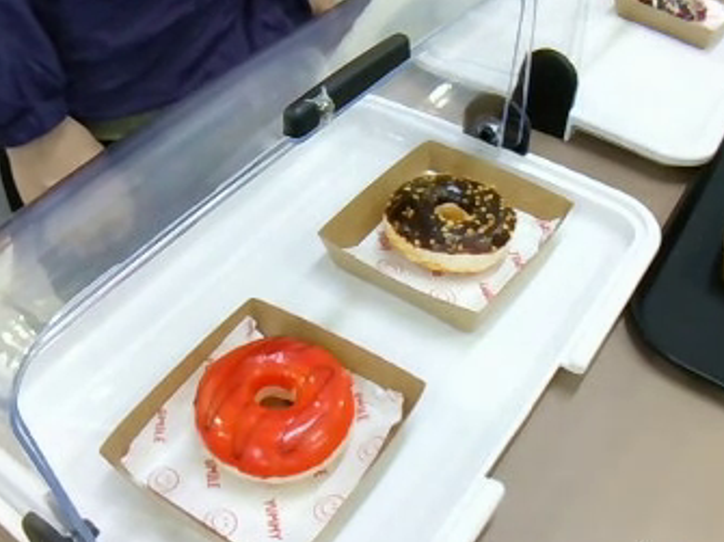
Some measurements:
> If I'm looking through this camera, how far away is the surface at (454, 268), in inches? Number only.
20.8
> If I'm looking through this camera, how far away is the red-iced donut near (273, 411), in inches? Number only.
16.8
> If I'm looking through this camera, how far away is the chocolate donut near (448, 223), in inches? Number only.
21.6
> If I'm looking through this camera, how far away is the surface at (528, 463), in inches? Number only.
17.6
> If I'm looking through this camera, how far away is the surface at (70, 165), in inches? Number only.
26.5
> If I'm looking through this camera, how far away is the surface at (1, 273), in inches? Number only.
12.4
